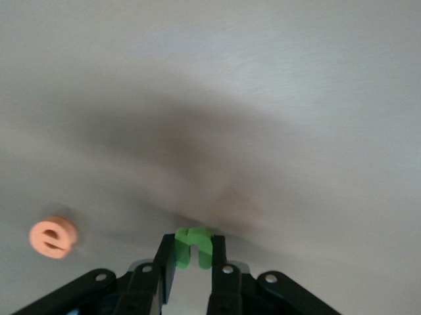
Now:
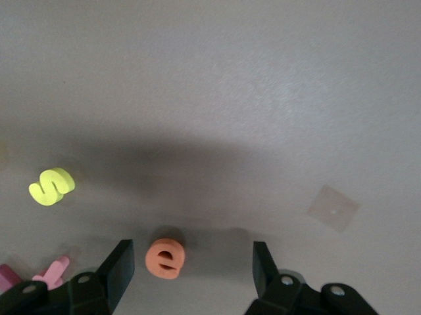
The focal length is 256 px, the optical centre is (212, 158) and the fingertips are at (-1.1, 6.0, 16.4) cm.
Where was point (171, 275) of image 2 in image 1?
[57, 255]
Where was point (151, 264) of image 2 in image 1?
[36, 241]
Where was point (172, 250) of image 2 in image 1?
[59, 230]
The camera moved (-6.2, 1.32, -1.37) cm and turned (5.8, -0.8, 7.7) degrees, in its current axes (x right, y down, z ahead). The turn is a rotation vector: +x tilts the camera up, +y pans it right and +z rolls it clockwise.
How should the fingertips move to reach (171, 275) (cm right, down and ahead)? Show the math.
In image 1: (57, 255)
Lens distortion: small
With the camera's turn undone = (57, 255) rotated by (-5.8, 0.8, -7.7) degrees = (71, 306)
Disparity in x = 71 - 171 = -100 px
Pixels from centre = 71 - 212 = -141 px
Depth = (focal length * move right - pixels from centre * move ahead) / disparity = (256 * (-6.2) - (-141) * (-1.37)) / (-100) = (-1587.2 - 193.17) / (-100) = -1780.37 / (-100) = 17.8 cm
Right of the camera ~ -2.9 cm
Down from the camera ~ 8.3 cm
From the fingertips = (right, down, depth) - fingertips = (-2.9, 8.3, 17.8) - (-1.1, 6.0, 16.4) = (-1.8, 2.3, 1.4) cm
Between the fingers? no
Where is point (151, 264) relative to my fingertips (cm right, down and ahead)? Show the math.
In image 1: (36, 241)
Lens distortion: small
With the camera's turn undone = (36, 241) rotated by (-5.8, 0.8, -7.7) degrees = (48, 294)
Disparity in x = 48 - 151 = -103 px
Pixels from centre = 48 - 212 = -164 px
Depth = (focal length * move right - pixels from centre * move ahead) / disparity = (256 * (-6.2) - (-164) * (-1.37)) / (-103) = (-1587.2 - 224.68) / (-103) = -1811.88 / (-103) = 17.6 cm
Right of the camera = (x - centre x) * depth / focal length = (151 - 212) * 17.6 / 256 = -4.2 cm
Down from the camera = (y - centre y) * depth / focal length = (264 - 158) * 17.6 / 256 = 7.3 cm
From the fingertips = (right, down, depth) - fingertips = (-4.2, 7.3, 17.6) - (-1.1, 6.0, 16.4) = (-3.1, 1.3, 1.2) cm
Between the fingers? maybe
